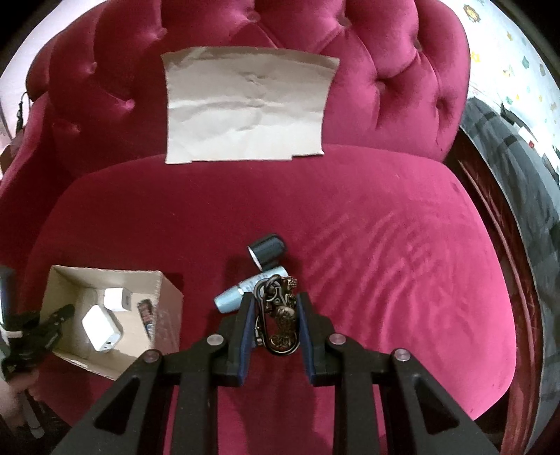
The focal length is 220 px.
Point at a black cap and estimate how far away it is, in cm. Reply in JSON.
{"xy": [267, 250], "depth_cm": 24.1}
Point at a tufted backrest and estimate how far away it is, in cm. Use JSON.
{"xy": [397, 95], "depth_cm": 32.9}
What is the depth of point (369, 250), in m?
0.281
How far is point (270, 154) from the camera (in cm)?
37.3
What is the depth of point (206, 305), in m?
0.243
